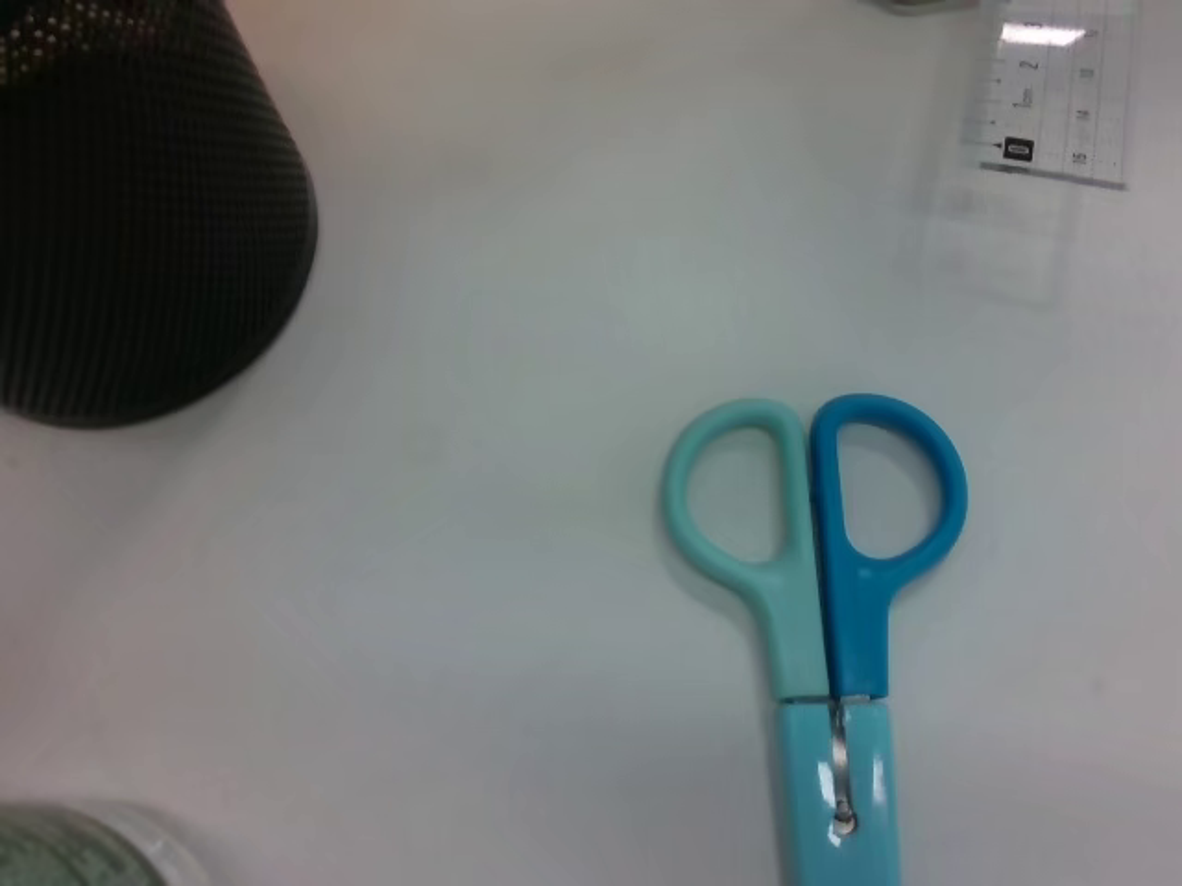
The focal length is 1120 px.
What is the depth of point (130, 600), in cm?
20.6
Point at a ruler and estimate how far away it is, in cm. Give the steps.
Location: (1048, 119)
Edges: (978, 85), (1130, 95)
Span in pixels = √((1130 - 978)² + (95 - 85)²) = 152 px
Real span ≈ 2.8 cm
Distance from the camera = focal length × real span / span in pixels = 1120 × 2.8 / 152 = 20.6 cm
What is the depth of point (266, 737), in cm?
19.7
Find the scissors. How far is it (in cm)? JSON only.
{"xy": [822, 628], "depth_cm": 19.8}
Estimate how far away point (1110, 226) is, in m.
0.22
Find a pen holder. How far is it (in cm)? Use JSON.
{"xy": [157, 203], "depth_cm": 16.9}
